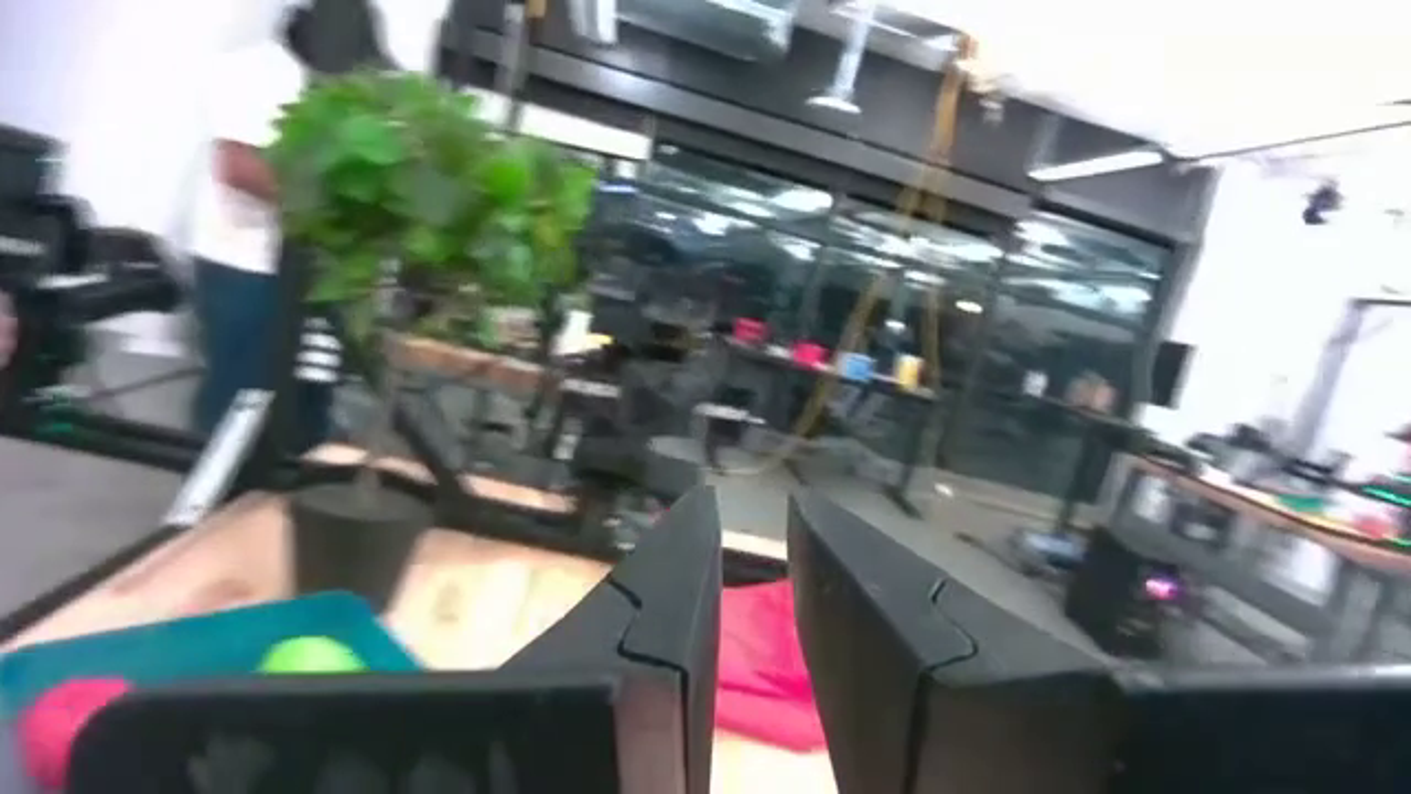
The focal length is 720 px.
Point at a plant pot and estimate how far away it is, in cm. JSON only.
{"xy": [356, 539], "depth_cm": 54.3}
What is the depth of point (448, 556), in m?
0.729
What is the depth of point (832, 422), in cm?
486.4
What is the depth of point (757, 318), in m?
4.713
